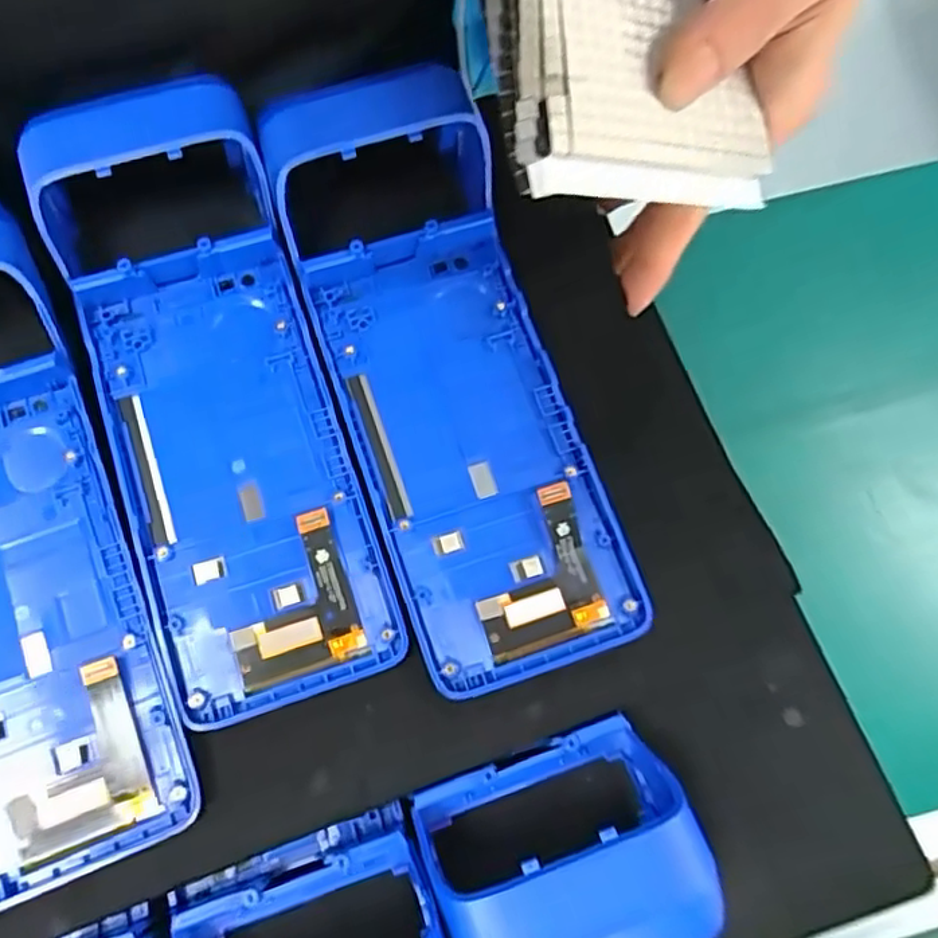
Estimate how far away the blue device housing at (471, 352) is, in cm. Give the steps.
Endpoints: (342, 84), (547, 673)
True span ≈ 22.8 cm
Span in the image = sqrt((547 - 342)^2 + (673 - 84)^2) = 624 px
Focal length ≈ 760 px
Depth = focal length * true span / span in the image = 760 * 22.8 / 624 = 27.8 cm
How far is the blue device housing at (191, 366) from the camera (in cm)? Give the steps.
Endpoints: (122, 97), (303, 700)
True span ≈ 22.2 cm
Span in the image = sqrt((303 - 122)^2 + (700 - 97)^2) = 630 px
Depth = focal length * true span / span in the image = 760 * 22.2 / 630 = 26.8 cm
